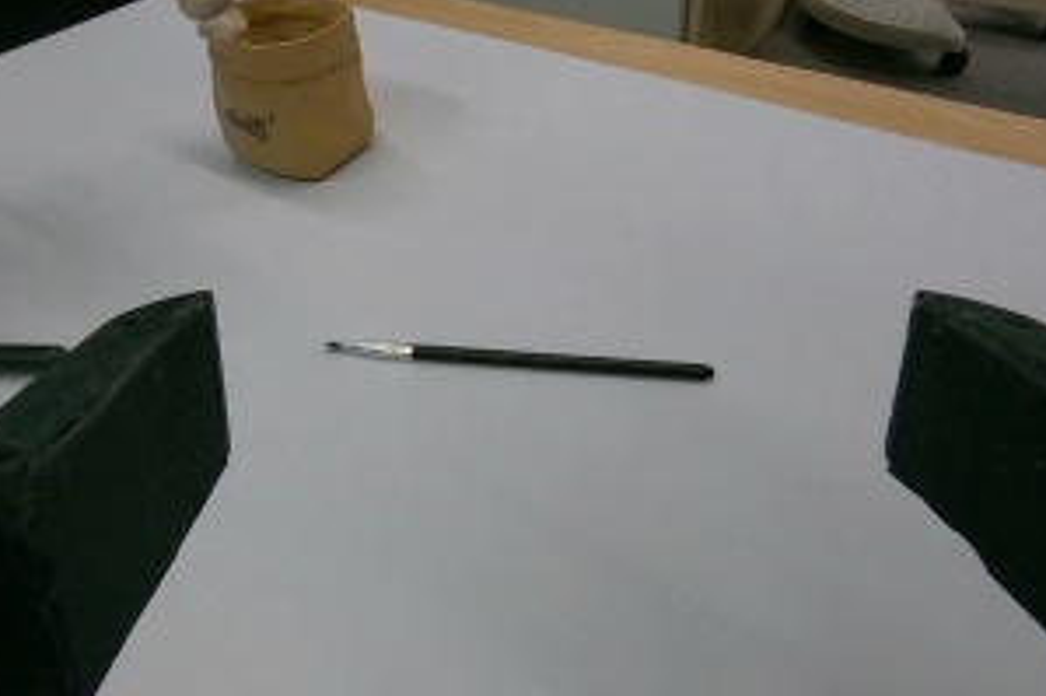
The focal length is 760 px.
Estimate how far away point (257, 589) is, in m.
0.229
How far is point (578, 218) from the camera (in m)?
0.364
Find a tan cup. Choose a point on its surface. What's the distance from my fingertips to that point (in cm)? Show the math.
Where the fingertips would meet: at (548, 320), depth ≈ 11.2 cm
Tan cup: at (292, 99), depth ≈ 37.4 cm
Forward = object depth − fingertip depth = 37.4 − 11.2 = 26.2 cm
Right of the fingertips ≈ -10.5 cm
Down from the fingertips ≈ -9.3 cm
Total distance = √(forward² + right² + down²) = √(26.2² + (-10.5)² + (-9.3)²) = 29.7 cm
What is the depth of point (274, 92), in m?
0.371
